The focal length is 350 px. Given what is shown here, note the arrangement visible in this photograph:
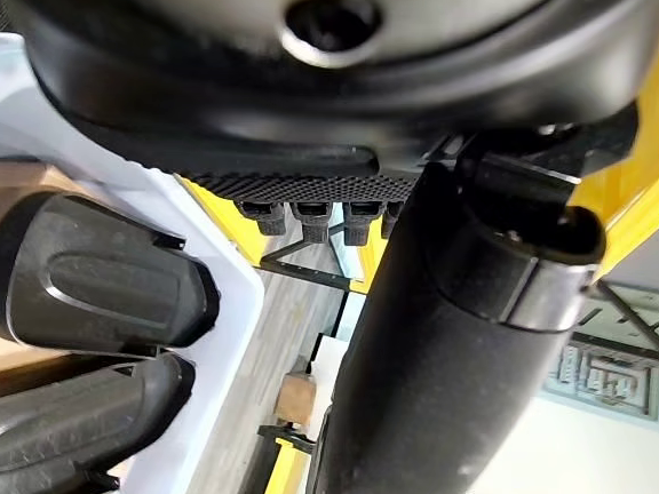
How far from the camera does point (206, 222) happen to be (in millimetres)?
420

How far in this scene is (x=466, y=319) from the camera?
6.0 cm

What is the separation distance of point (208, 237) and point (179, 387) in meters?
0.21

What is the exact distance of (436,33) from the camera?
0.142 ft

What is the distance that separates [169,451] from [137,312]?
23.3 cm

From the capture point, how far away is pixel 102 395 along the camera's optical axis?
1.176 ft

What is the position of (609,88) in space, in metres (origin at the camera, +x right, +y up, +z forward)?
(0.038, 0.021, 0.046)

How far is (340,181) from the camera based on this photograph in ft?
0.28

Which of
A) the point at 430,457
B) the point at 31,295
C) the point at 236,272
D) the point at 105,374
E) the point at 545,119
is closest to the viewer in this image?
the point at 545,119

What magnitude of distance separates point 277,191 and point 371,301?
42mm

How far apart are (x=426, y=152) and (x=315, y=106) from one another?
21 mm

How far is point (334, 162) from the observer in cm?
6.3

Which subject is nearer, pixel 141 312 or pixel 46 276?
pixel 46 276

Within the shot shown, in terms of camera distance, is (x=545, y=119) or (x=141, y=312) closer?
(x=545, y=119)

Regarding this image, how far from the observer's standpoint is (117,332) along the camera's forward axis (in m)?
0.37

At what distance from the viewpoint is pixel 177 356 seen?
18.73 inches

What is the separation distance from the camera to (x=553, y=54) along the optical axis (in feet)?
0.14

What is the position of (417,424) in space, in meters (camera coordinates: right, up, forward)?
(0.019, -0.038, 0.071)

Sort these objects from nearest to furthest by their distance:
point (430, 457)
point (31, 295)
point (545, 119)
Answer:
point (545, 119) → point (430, 457) → point (31, 295)

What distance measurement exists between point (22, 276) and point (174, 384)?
0.24 metres

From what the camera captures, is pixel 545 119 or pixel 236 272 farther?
pixel 236 272

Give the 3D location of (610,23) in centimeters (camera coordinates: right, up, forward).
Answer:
(3.2, 2.5, 3.9)

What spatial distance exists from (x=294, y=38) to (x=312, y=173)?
0.02 metres
